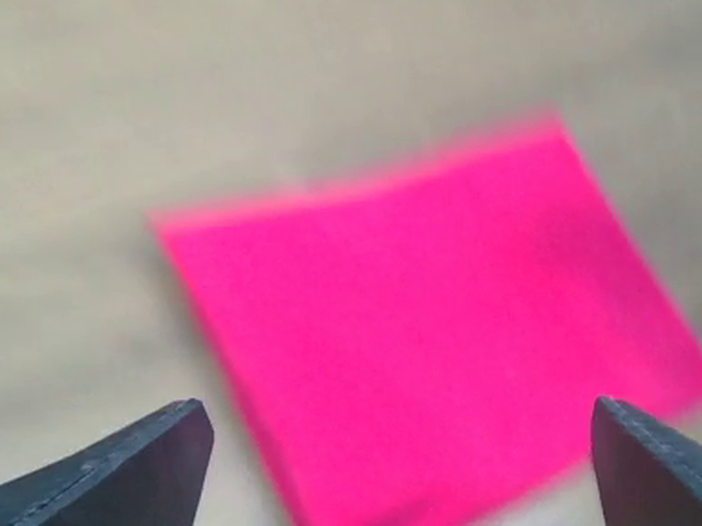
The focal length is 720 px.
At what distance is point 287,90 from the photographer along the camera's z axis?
1.687 ft

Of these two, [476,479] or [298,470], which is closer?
[298,470]

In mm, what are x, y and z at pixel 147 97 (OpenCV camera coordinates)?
(-130, -105, 488)

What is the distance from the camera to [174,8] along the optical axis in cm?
53.6

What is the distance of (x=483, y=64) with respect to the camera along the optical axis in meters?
0.567

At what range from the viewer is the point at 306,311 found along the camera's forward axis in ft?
1.340

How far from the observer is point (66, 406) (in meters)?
0.373

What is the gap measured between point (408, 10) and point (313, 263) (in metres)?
0.262

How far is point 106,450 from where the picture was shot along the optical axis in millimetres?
113

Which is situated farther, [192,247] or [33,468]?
[192,247]

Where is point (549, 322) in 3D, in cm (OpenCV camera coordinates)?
(12.5, 3.7, 44.0)

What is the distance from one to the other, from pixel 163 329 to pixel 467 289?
0.181 meters

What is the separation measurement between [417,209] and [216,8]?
214mm

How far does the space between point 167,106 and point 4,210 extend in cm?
12.1

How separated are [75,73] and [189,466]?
409mm

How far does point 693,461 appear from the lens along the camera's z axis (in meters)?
0.097

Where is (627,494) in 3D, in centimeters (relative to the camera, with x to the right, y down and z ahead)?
(4.8, 4.0, 11.7)

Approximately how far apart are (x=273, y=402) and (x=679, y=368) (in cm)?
25.1

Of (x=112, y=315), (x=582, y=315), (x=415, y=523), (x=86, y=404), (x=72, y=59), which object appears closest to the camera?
(x=415, y=523)

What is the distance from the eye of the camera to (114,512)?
0.348ft

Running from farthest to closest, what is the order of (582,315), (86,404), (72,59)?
(72,59) → (582,315) → (86,404)

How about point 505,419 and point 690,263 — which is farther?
point 690,263

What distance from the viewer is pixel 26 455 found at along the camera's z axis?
35.7 cm
